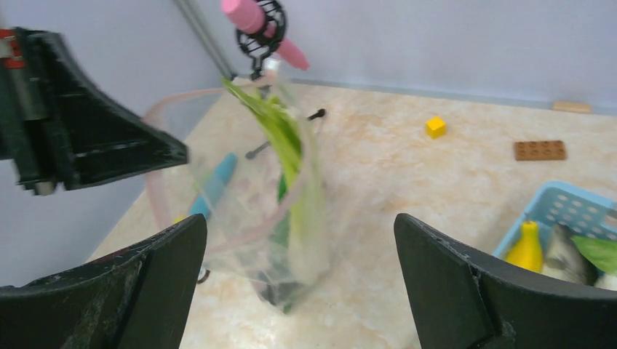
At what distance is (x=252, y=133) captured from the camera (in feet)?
2.411

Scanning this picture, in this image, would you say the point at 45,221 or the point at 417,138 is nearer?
the point at 417,138

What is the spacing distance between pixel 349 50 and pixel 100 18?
52.1 centimetres

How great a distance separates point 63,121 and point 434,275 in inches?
9.11

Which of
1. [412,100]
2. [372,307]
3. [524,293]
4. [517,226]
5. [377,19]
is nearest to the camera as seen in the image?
[524,293]

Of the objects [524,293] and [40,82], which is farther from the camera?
[40,82]

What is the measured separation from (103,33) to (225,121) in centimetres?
30.7

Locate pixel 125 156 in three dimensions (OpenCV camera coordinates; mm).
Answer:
(-137, -15, 233)

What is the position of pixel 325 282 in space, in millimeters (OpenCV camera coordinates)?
(26, 161, 479)

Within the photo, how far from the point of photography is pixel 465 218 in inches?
18.40

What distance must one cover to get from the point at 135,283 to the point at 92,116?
177 mm

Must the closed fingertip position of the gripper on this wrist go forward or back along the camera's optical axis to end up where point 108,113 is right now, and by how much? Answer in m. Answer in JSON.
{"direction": "forward", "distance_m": 0.069}

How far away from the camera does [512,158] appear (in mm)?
497

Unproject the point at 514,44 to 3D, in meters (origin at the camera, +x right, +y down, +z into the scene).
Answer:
(0.328, -0.211, 0.497)

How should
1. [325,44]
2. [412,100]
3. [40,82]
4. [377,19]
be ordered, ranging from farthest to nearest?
[325,44] → [412,100] → [377,19] → [40,82]

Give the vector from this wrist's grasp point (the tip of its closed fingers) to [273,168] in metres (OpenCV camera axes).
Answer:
(-0.068, -0.038, 0.500)

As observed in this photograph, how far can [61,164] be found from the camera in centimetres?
20.4

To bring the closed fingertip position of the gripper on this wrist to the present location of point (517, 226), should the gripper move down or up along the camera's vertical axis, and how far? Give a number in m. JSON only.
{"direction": "down", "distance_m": 0.037}

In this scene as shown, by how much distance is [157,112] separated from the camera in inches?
9.75

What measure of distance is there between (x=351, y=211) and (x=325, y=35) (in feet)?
1.259

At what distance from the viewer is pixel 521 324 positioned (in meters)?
0.062

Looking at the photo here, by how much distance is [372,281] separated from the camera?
0.459 meters

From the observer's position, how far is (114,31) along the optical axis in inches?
26.30

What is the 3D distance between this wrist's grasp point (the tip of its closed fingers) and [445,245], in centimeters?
6.8

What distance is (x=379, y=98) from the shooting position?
66.9cm

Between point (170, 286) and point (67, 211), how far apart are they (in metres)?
0.747

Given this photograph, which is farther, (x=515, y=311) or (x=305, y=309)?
(x=305, y=309)
